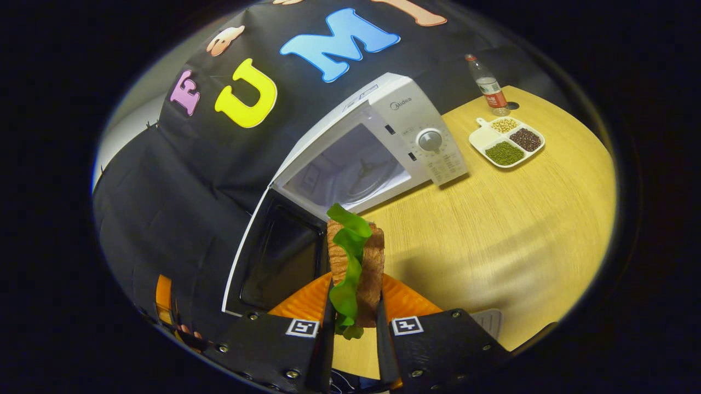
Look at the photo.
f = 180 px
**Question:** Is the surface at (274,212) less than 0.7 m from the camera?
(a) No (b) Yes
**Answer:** (b)

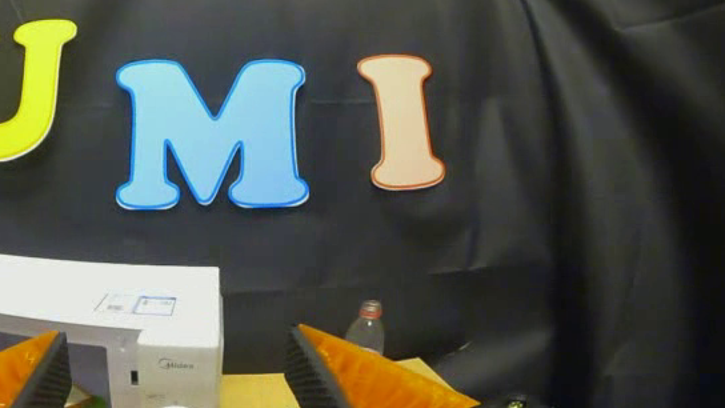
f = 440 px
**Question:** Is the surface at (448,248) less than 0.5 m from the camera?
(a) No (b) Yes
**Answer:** (a)

